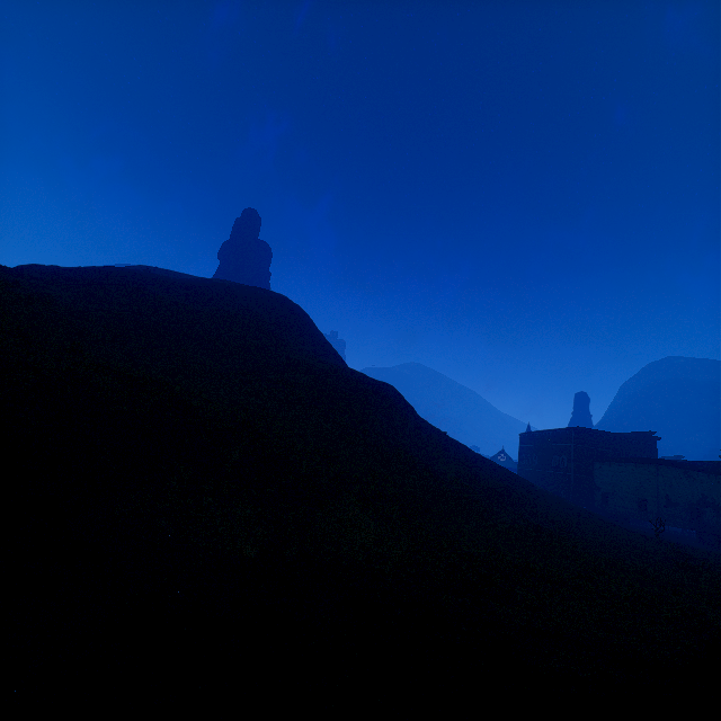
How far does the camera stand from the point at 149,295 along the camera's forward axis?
33062mm

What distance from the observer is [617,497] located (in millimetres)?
43438

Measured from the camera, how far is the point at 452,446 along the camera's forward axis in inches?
1470

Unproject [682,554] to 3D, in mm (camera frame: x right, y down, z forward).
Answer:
(20018, 12095, 22438)

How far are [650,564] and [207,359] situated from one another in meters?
28.7

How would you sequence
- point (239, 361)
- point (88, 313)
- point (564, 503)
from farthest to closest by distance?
point (564, 503), point (239, 361), point (88, 313)

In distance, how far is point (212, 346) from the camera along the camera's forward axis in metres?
28.3

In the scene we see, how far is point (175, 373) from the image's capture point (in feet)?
72.0

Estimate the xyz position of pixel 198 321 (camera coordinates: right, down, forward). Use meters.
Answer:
(-14.15, -3.40, 31.56)

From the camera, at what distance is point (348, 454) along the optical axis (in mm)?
20203

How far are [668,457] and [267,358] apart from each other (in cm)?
8709

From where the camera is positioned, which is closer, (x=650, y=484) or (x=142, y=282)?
(x=142, y=282)

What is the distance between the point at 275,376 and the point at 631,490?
140 ft

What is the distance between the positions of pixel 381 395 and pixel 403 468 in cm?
1150

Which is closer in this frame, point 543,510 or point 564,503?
point 543,510

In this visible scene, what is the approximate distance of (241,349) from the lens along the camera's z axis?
1176 inches

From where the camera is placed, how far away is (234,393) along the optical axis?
22.6m

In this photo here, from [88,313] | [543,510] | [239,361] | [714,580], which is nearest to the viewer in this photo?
[714,580]

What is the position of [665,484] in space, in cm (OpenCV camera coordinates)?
(3244, 1325, 3838)

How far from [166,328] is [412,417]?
23734 mm

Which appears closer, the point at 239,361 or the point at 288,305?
the point at 239,361

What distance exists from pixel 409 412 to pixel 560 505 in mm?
16859

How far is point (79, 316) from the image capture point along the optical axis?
21609 millimetres
